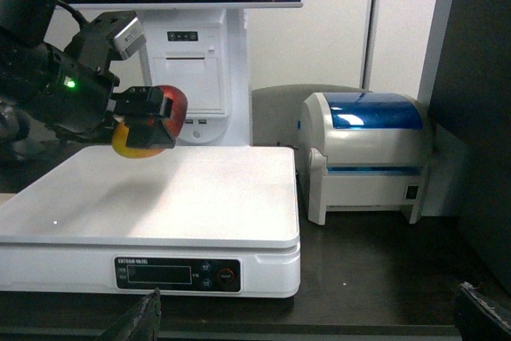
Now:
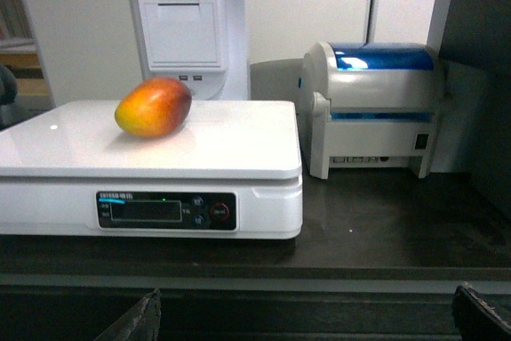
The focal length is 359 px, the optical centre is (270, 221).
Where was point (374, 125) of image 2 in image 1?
[368, 178]
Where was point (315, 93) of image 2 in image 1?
[312, 149]
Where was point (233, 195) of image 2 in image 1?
[237, 261]
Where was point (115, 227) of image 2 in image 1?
[132, 288]
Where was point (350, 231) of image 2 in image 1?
[344, 284]
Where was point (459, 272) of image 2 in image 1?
[441, 329]
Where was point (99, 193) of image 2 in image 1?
[117, 259]
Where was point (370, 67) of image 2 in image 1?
[364, 125]
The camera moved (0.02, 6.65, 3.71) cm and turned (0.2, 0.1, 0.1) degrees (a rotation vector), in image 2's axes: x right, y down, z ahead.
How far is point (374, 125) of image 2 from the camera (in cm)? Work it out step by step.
Match in image 1: (368, 178)
Lens distortion: small
With the camera's turn undone = (368, 178) rotated by (-0.2, -0.1, -0.1) degrees = (367, 179)
Disparity in y = 179 − 125 = 54 px
Pixels from centre = 179 − 221 = -42 px
Depth = (focal length × move down − pixels from centre × move ahead) ÷ disparity = (359 × 6.65 − (-42) × 3.71) ÷ 54 = (2387.35 − (-155.82)) ÷ 54 = 2543.17 ÷ 54 = 47.1 cm
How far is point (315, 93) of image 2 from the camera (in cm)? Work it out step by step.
Match in image 1: (312, 149)
Lens distortion: small
With the camera's turn undone = (312, 149) rotated by (-0.2, -0.1, -0.1) degrees = (311, 150)
Disparity in y = 150 − 93 = 57 px
Pixels from centre = 150 − 221 = -71 px
Depth = (focal length × move down − pixels from centre × move ahead) ÷ disparity = (359 × 6.65 − (-71) × 3.71) ÷ 57 = (2387.35 − (-263.41)) ÷ 57 = 2650.76 ÷ 57 = 46.5 cm
